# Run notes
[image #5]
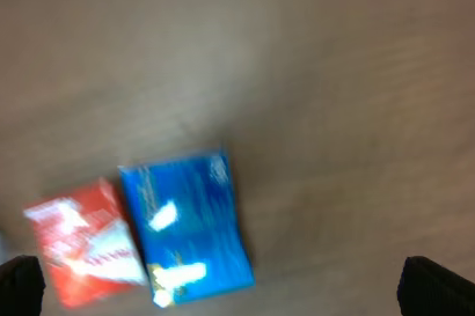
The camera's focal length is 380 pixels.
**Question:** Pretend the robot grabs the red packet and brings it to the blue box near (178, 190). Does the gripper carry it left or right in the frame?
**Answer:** right

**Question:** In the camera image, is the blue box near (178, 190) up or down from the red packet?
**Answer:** up

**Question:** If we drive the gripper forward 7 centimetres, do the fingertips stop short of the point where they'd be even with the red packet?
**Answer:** yes

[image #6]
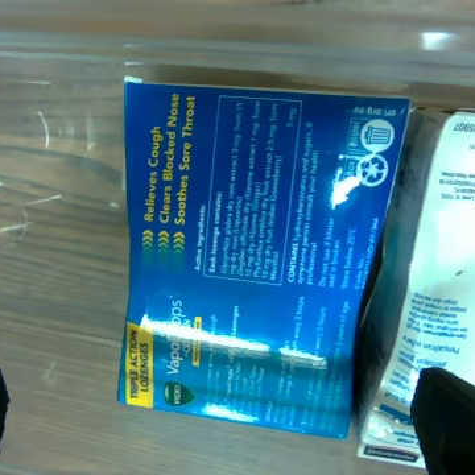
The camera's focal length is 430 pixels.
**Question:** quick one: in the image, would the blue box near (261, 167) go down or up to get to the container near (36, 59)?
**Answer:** up

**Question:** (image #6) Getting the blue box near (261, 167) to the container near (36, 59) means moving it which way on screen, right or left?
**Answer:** left

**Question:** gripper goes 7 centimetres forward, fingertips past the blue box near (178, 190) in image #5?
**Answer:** no

